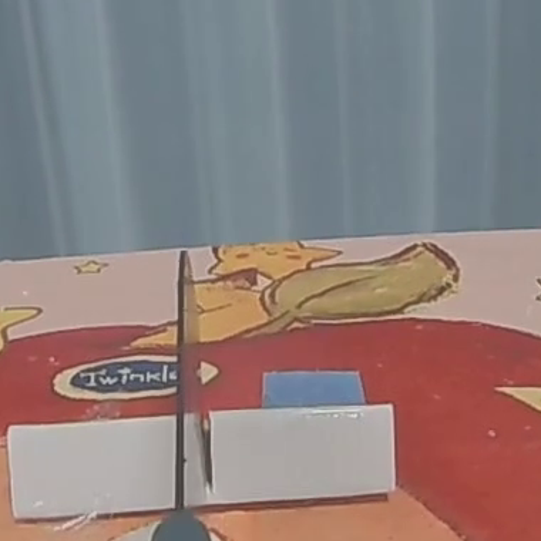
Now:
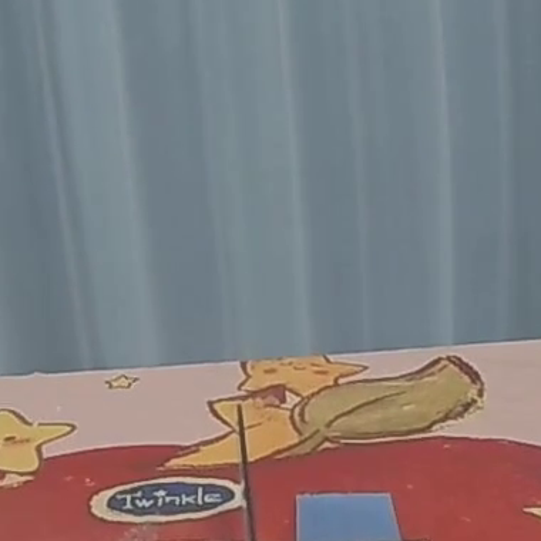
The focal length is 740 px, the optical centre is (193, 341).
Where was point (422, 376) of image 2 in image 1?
[396, 262]
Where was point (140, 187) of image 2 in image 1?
[116, 82]
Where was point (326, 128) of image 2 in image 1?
[308, 23]
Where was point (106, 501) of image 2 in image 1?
[69, 380]
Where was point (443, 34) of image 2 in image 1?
out of view
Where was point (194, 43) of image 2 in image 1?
out of view
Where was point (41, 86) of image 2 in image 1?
out of view
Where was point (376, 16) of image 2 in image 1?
out of view
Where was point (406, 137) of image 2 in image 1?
[389, 33]
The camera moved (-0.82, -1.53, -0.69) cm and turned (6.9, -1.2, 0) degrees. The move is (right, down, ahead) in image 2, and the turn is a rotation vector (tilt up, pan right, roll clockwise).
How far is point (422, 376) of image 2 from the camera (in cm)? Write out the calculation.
Match in image 1: (396, 262)
Lens distortion: too large to triangulate
Depth by eye ≈ 40.2 cm
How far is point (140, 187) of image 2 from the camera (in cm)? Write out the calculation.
Match in image 1: (116, 82)
Lens distortion: too large to triangulate
Depth by eye ≈ 91.1 cm
